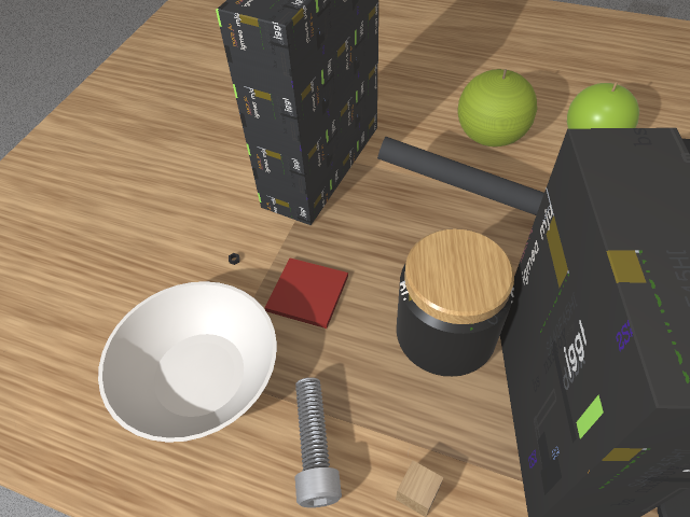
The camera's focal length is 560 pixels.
1. i need the depth for the bowl located at x=187, y=361
A rough figure will do. Say it as you would aloud.
Forty-six centimetres
2. Compare the depth of the point at x=166, y=306 and the point at x=228, y=121. Which is farther?
The point at x=228, y=121
3. Tell me the distance from the viewpoint to the jar located at x=453, y=301. A rough figure will do. Say it as you would aloud.
Thirty-eight centimetres
4. Determine the distance from the tile located at x=307, y=293 to the bowl located at x=187, y=361. A rough figure will do. Say it as you would aloud.
Twelve centimetres
5. Depth of the tile located at x=307, y=293 from the viewer? A rough figure will do. Say it as you would aloud.
Fifty centimetres
6. How much distance separates the camera from the cube located at x=418, y=488? A rough figure will do. Say it as you would aloud.
Thirty-eight centimetres
